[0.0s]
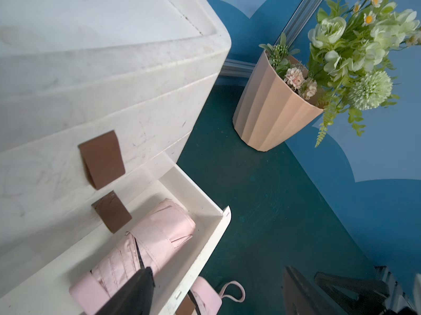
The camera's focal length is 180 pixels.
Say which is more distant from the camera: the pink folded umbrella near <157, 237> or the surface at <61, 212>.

The pink folded umbrella near <157, 237>, by depth.

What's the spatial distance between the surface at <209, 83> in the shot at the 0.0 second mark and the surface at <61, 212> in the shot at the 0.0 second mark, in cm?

14.5 cm or so.

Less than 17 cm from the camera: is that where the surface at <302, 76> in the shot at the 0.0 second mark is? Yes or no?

No

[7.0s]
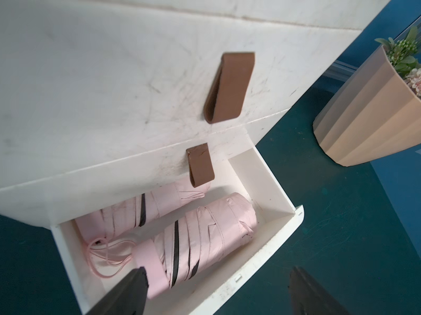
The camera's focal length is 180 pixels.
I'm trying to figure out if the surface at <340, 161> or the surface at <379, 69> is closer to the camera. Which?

The surface at <379, 69> is nearer the lens.

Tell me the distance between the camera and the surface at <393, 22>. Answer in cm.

Estimated at 42.1 cm.

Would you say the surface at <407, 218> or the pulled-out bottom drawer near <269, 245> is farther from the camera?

The surface at <407, 218> is more distant.

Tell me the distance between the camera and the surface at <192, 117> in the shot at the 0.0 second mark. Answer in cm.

Depth: 18.1 cm.

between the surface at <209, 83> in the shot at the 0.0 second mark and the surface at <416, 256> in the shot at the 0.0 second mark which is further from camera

Farther: the surface at <416, 256> in the shot at the 0.0 second mark

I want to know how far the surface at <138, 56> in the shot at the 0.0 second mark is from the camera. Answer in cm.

9.3 cm, roughly.

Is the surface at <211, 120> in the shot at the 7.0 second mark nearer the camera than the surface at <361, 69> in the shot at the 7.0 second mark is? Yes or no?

Yes

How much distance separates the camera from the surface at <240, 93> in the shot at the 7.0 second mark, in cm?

Approximately 10.1 cm.

